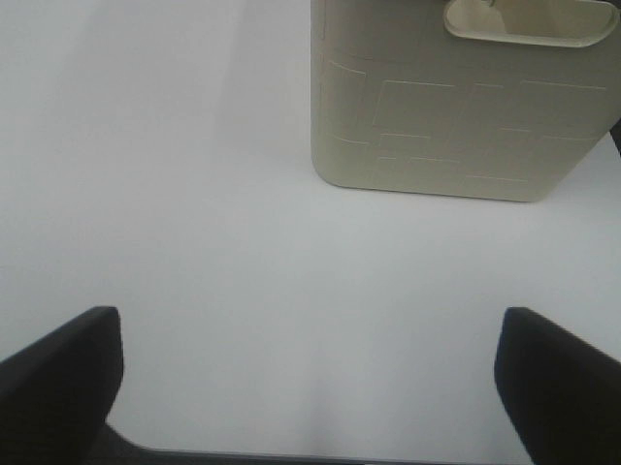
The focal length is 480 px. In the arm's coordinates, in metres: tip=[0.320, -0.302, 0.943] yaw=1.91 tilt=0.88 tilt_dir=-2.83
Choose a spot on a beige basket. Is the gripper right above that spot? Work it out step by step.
Beige basket: at (437, 126)
Where the gripper would land: (292, 431)
Offset right in the picture ≈ 0.096 m
Offset up in the picture ≈ 0.184 m
Picture right, in the arm's axes = (cos(yaw), sin(yaw)) = (cos(1.91), sin(1.91)) = (-0.333, 0.943)
Picture up, in the arm's axes = (-sin(yaw), cos(yaw)) = (-0.943, -0.333)
Move = offset right · picture right + offset up · picture up = 0.096 · (-0.333, 0.943) + 0.184 · (-0.943, -0.333) = (-0.205, 0.029) m
Target = tip + move = (0.320, -0.302) + (-0.205, 0.029) = (0.115, -0.273) m
Length of the move = √((-0.205)² + 0.029²) = 0.207 m
Lined up (within 0.02 m)? 0.207 ≥ 0.02, so no
